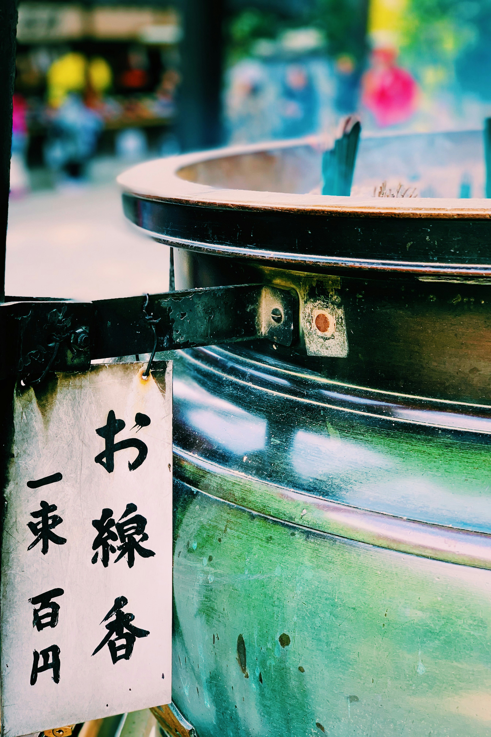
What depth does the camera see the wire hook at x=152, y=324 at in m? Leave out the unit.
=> 0.910
